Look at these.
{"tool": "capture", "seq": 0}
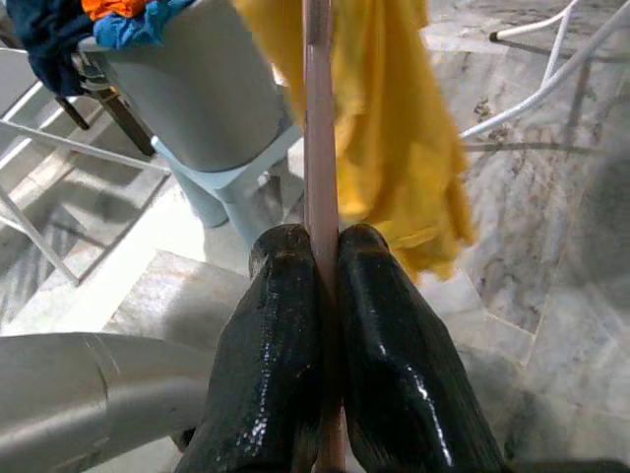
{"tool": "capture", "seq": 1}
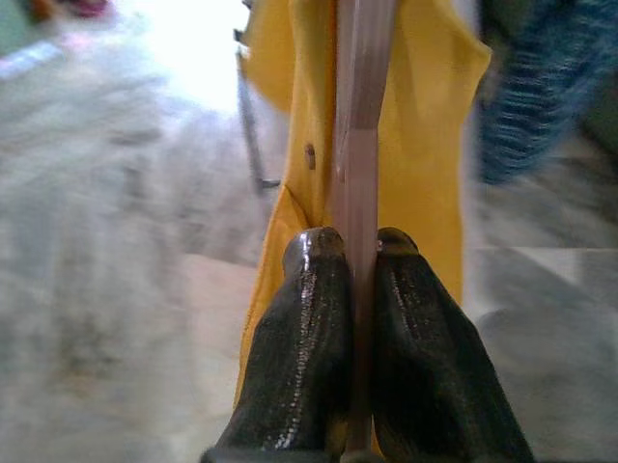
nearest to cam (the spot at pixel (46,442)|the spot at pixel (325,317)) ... the spot at pixel (325,317)
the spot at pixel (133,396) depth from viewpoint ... 788 mm
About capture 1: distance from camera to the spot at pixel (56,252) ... 1000 mm
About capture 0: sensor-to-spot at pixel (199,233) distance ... 1086 mm
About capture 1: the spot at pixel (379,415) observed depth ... 67 mm
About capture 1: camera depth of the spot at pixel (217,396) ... 771 mm
